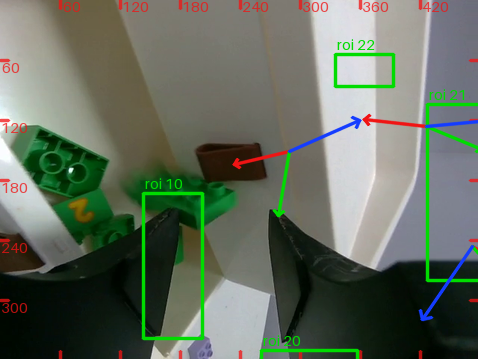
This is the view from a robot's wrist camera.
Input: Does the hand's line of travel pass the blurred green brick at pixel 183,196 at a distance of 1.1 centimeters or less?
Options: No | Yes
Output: No
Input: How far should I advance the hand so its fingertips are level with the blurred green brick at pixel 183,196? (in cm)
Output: 1.5 centimeters
